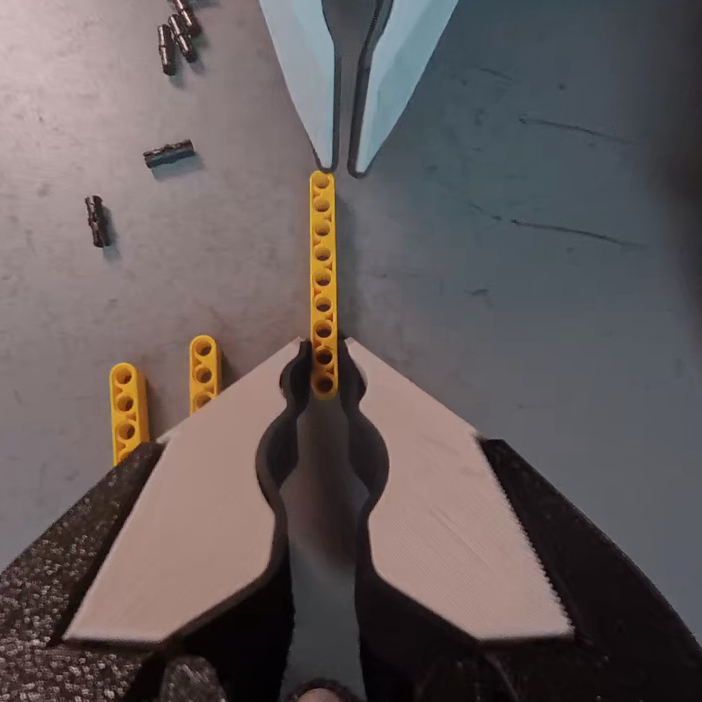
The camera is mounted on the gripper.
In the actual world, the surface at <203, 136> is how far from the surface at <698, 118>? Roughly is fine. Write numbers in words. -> seventeen centimetres
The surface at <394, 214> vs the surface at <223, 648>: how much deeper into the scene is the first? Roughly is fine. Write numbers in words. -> eleven centimetres
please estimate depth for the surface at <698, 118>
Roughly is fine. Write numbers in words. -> eighteen centimetres
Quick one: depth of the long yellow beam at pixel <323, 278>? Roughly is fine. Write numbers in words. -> sixteen centimetres
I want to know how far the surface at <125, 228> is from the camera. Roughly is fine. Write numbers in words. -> seventeen centimetres
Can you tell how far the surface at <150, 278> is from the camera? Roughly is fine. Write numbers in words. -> sixteen centimetres
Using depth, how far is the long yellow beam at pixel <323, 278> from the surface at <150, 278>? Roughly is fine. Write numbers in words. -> five centimetres
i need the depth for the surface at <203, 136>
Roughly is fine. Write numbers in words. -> eighteen centimetres
